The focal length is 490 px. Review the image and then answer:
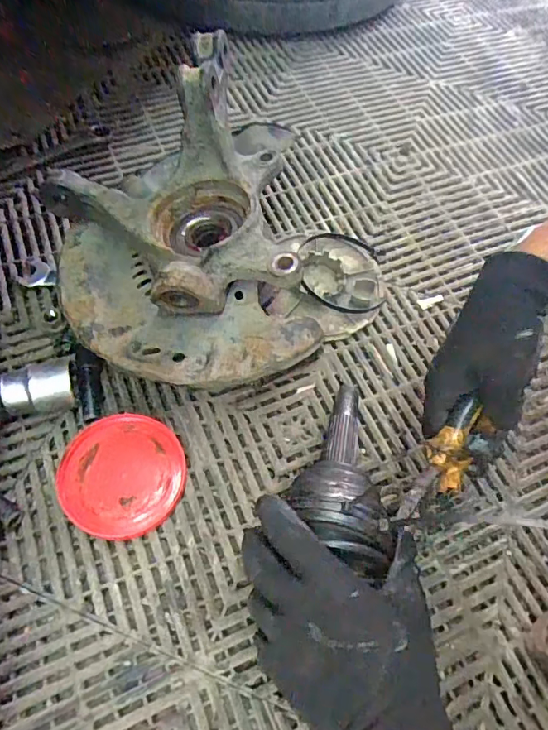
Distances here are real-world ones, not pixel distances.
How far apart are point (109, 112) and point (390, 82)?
389mm

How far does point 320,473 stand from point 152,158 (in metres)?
0.436

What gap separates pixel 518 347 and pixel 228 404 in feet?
0.821

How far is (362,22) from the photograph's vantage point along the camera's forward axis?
0.727m

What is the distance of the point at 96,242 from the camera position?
44.3cm

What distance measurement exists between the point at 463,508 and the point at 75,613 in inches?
12.77

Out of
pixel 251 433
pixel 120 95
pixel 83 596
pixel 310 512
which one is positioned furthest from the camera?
pixel 120 95

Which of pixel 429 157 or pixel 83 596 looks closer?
pixel 83 596

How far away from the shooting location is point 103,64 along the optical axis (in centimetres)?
60.5

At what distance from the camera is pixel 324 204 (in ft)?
1.908

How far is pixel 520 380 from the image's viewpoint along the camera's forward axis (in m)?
0.341

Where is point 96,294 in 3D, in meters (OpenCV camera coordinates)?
(-0.150, -0.060, 0.414)

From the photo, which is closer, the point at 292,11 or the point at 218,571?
the point at 218,571

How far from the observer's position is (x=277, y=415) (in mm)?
458

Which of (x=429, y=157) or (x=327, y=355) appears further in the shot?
(x=429, y=157)

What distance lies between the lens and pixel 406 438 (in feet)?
1.496

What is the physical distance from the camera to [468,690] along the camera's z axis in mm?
362

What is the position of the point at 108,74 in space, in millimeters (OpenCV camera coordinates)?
(-206, -361, 611)

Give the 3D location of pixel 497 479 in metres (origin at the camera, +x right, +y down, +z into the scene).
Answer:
(0.202, 0.104, 0.443)

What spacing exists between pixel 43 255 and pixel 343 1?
1.721 feet

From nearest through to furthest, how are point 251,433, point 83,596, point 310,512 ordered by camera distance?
point 310,512 → point 83,596 → point 251,433

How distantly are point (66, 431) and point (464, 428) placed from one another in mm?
331

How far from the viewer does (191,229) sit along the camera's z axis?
1.409 ft
